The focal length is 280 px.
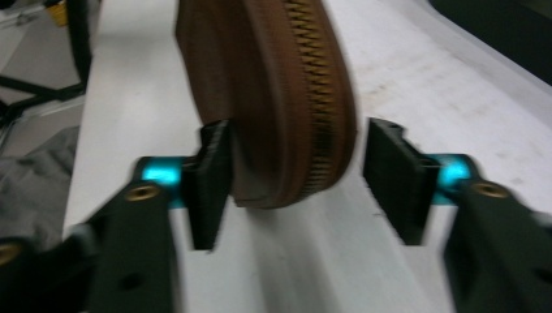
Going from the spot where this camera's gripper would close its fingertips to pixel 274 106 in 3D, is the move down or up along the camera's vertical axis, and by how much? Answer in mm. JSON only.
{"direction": "up", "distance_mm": 21}

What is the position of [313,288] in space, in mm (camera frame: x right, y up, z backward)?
(16, -55, -117)

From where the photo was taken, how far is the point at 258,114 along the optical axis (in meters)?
0.089

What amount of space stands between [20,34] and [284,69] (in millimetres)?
2564

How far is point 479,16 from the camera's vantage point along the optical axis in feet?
0.602

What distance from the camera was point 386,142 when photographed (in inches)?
3.62

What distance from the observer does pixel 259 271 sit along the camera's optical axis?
0.410ft

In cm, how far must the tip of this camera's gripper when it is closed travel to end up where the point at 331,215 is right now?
3.6

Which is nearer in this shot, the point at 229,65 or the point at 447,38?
the point at 229,65

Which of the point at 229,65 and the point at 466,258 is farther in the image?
the point at 229,65

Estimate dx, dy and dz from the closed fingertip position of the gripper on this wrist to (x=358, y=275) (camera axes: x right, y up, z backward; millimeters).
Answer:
(26, -43, -5)

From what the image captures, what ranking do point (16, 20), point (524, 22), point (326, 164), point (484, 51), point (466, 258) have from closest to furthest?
point (466, 258)
point (326, 164)
point (524, 22)
point (484, 51)
point (16, 20)

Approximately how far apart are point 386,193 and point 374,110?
8.9 cm

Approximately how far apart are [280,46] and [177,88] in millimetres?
161

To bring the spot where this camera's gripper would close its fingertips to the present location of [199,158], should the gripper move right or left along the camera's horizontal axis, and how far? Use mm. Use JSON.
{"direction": "left", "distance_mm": 31}

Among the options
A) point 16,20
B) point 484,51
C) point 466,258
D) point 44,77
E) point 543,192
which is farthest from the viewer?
point 16,20

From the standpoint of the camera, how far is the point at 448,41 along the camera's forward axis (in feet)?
0.638

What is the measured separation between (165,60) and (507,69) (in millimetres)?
248

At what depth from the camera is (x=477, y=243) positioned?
0.061 metres

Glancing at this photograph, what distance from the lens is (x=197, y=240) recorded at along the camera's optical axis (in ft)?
0.263

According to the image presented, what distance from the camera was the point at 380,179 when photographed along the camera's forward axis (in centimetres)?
9.6

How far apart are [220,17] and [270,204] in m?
0.065

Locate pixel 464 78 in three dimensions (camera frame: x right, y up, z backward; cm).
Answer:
(11.5, 4.7, -17.1)

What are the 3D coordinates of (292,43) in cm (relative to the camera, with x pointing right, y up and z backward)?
(0.5, 3.1, -7.7)

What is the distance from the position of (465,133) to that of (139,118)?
8.11 inches

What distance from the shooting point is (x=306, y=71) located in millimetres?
81

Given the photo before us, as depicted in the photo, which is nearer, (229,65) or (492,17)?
(229,65)
